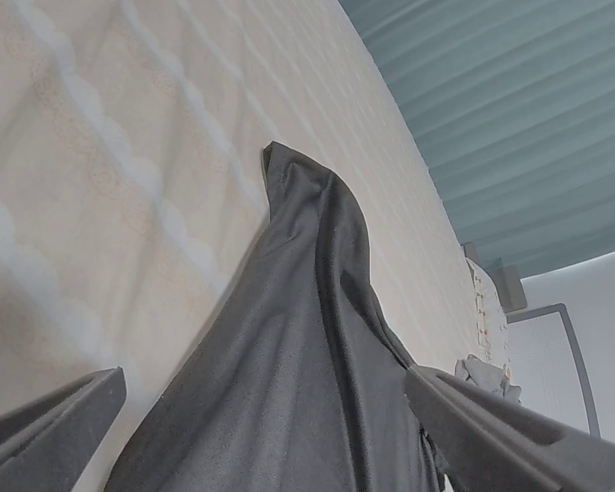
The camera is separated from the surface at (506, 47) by 112 cm.
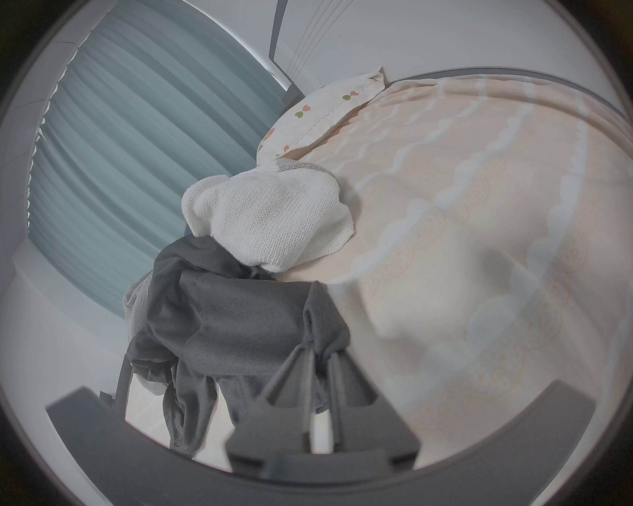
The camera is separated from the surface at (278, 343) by 10 cm.
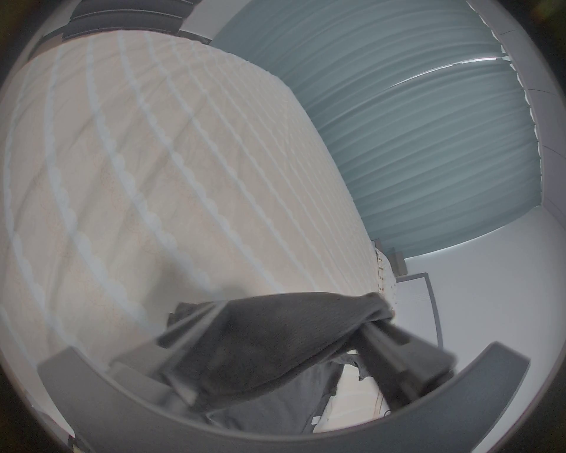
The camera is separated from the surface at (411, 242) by 136 cm.
